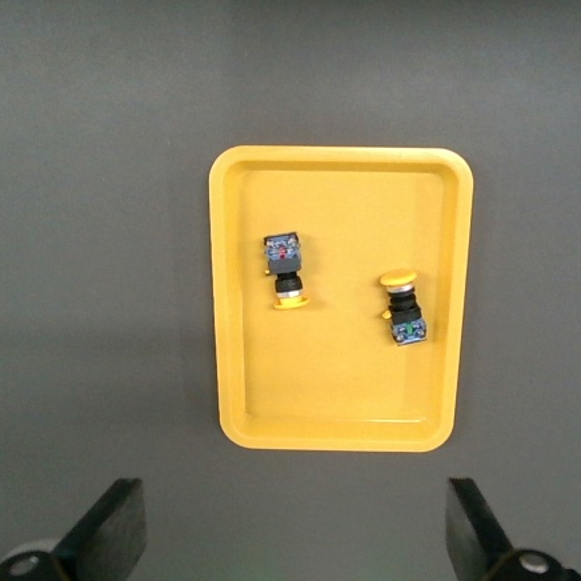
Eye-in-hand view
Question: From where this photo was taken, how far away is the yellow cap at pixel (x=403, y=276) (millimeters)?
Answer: about 534 millimeters

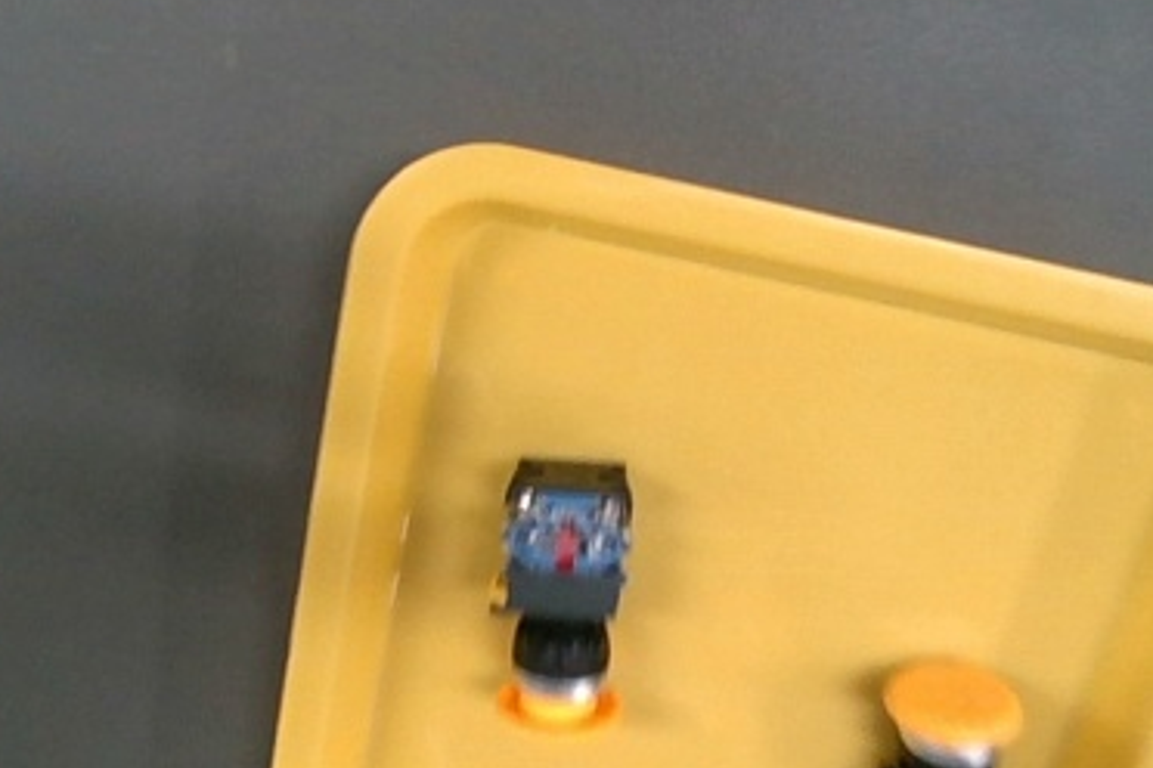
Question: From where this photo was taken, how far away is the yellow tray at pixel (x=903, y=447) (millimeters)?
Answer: about 351 millimeters

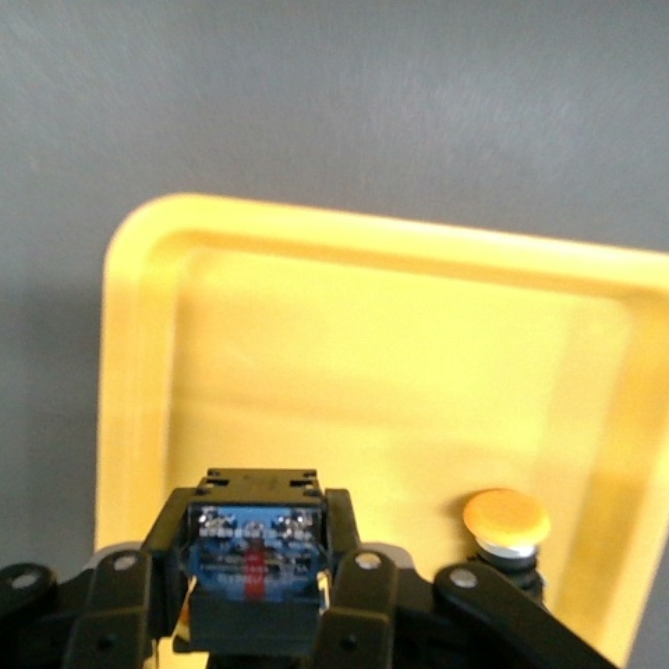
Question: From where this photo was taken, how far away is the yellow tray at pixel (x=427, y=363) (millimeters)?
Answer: about 263 millimeters

